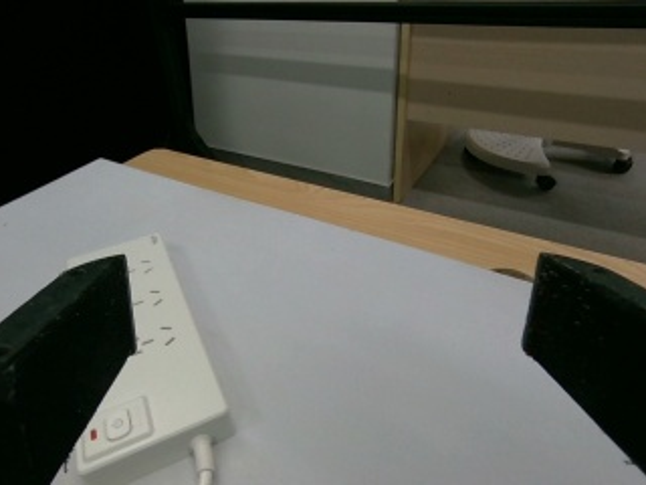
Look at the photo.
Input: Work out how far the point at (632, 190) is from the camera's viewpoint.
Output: About 1.64 m.
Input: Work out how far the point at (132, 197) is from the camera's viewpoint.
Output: About 0.51 m.
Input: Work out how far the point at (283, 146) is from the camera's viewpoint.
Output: About 1.67 m.
